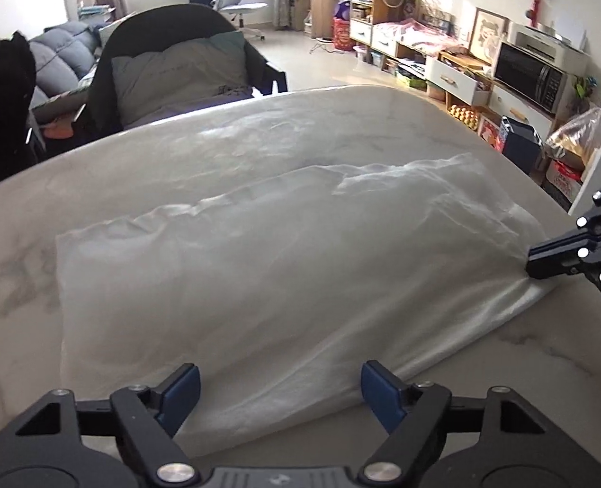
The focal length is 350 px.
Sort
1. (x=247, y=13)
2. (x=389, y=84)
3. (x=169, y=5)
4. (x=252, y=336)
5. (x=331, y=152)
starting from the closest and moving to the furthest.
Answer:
(x=252, y=336), (x=331, y=152), (x=169, y=5), (x=389, y=84), (x=247, y=13)

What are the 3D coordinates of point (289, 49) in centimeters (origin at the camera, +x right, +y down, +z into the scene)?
(-9.1, -210.2, 337.2)

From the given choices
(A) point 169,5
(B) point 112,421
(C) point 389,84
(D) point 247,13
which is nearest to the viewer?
(B) point 112,421

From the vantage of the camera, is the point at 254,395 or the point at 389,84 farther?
the point at 389,84

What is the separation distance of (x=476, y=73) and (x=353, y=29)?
1651 millimetres

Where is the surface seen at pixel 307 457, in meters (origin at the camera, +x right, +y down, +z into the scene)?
(0.004, 0.093, 0.134)

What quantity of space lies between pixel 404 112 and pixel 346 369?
0.324 meters

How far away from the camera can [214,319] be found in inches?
6.73

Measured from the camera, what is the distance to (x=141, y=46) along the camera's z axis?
80.5 centimetres

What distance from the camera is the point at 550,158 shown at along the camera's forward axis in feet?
4.851

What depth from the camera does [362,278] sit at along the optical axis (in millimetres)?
197

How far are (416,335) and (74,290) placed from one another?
193 mm

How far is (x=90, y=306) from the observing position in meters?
0.164

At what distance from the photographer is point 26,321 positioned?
17.7cm

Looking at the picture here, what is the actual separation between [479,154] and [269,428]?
1.063 feet

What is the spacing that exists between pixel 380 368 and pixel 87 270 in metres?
0.164

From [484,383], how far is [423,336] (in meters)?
0.044

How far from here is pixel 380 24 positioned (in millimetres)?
2661

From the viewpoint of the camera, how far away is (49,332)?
17.3 centimetres

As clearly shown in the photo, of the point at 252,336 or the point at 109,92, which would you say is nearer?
the point at 252,336

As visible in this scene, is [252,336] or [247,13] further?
[247,13]

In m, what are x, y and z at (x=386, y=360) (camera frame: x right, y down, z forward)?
(0.044, 0.058, 0.169)

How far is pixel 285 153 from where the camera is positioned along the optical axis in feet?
1.006
